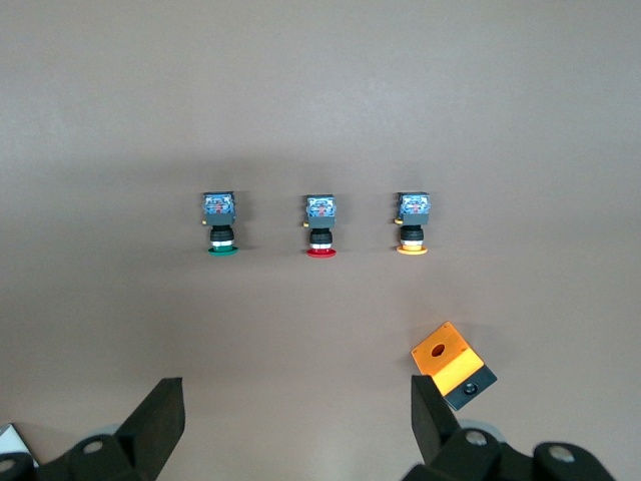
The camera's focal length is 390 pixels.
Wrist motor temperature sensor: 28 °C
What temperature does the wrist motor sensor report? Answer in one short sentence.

The wrist motor sensor reports 28 °C.

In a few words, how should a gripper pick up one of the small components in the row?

Gently, by its sides

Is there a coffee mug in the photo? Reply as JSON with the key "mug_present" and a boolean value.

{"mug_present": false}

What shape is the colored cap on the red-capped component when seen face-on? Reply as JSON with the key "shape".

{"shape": "round"}

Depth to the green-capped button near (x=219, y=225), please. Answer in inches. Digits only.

18.9

